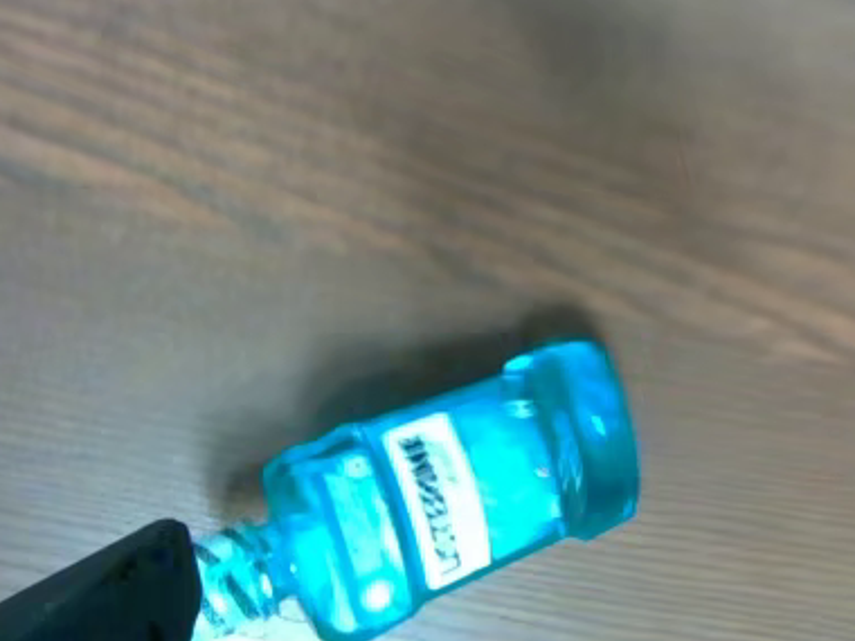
Give the straight-line distance between the bottle located at (448, 495) and the tool tip. Answer: 17.0 centimeters
